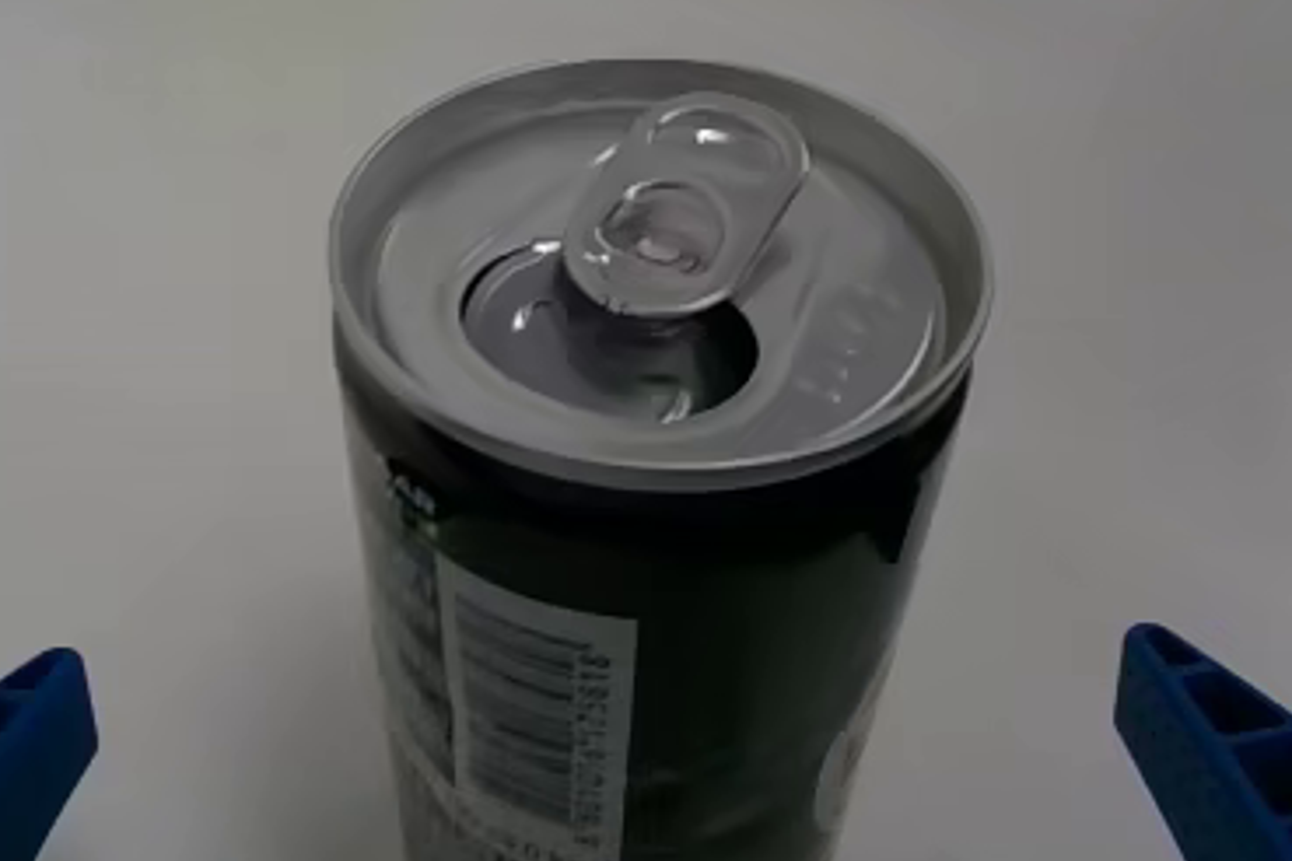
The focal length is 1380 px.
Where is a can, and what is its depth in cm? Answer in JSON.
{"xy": [649, 460], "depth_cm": 9.4}
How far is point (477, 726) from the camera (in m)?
0.12
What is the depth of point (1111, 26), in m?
0.34
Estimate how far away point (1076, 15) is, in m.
0.34
